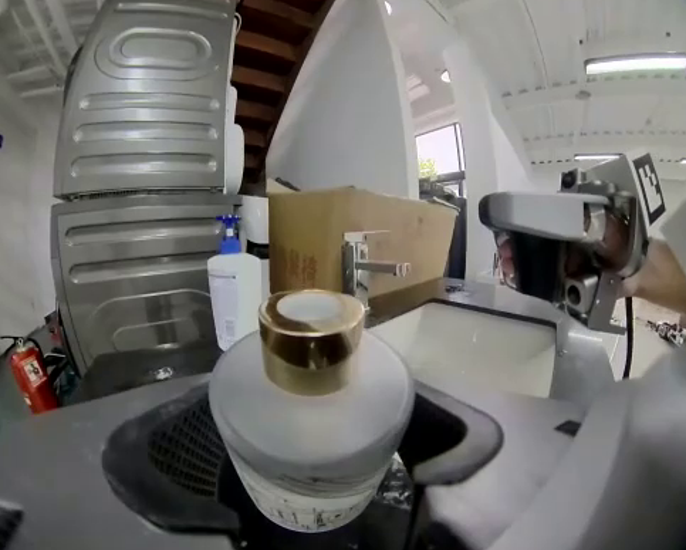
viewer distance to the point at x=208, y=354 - 274 millimetres
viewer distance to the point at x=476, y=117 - 1312 millimetres
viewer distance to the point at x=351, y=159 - 1216 millimetres
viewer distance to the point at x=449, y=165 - 3754 millimetres
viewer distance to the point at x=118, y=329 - 372 millimetres
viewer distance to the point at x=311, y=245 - 606 millimetres
